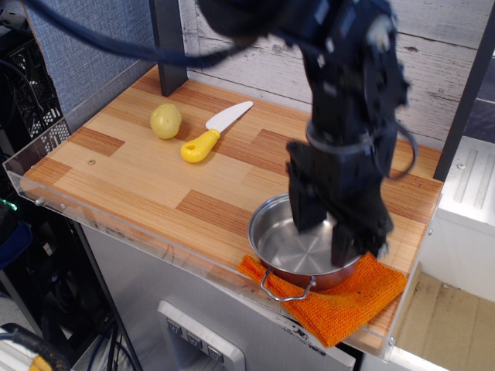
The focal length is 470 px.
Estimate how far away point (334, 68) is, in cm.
26.2
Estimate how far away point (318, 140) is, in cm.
27.3
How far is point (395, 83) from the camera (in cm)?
24.8
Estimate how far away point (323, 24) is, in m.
0.197
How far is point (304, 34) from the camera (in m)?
0.191
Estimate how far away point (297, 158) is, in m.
0.330
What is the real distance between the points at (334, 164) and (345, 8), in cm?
10.8
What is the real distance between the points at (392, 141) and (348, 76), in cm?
5.8
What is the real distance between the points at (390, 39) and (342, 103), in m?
0.041
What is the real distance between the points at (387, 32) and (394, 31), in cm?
0.6
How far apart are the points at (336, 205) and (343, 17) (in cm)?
15.3
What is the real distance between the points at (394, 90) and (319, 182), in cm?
8.1
